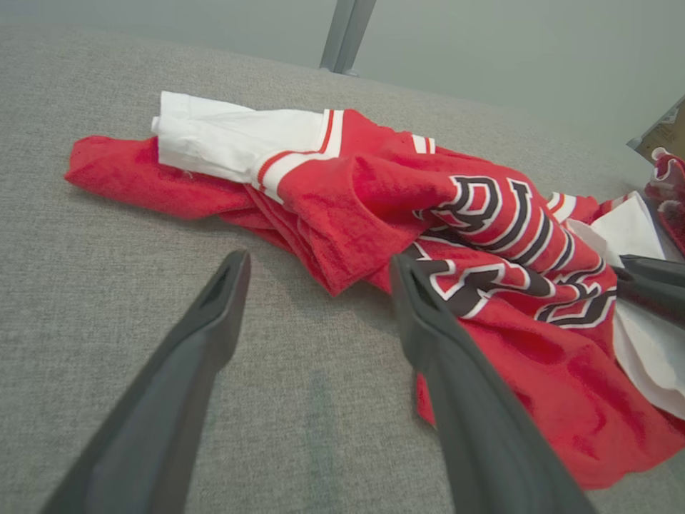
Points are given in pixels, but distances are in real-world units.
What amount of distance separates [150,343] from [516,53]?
0.818 metres

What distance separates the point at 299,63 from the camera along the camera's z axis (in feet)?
1.847

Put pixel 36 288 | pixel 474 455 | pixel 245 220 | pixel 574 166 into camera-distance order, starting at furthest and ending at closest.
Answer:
pixel 574 166
pixel 245 220
pixel 36 288
pixel 474 455

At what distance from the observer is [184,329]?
0.247 feet

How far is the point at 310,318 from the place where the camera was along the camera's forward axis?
0.159 metres

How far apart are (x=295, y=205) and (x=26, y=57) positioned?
22.8 centimetres

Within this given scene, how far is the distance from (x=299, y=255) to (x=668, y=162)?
1.182 feet

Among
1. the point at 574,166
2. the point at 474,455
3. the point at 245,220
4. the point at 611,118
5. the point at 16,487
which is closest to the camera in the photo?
the point at 474,455

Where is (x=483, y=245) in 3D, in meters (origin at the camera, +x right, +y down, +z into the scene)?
(0.063, -0.005, 0.164)

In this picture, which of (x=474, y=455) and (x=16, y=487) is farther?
(x=16, y=487)

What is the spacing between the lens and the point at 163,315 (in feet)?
0.448

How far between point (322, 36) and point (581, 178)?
42.8cm

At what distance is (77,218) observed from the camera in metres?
0.145

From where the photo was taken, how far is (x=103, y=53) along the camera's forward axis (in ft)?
0.754

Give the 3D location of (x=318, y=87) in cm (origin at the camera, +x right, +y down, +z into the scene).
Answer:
(-2.1, -14.8, 29.8)

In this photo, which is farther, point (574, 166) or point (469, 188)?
point (574, 166)

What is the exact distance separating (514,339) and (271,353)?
0.113m

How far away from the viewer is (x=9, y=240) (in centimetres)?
12.7

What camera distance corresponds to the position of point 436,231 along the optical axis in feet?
0.543

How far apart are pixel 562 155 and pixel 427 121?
0.163m

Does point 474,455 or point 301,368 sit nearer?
point 474,455

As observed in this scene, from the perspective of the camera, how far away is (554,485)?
56 mm

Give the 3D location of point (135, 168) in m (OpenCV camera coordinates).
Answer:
(-0.094, -0.041, 0.148)
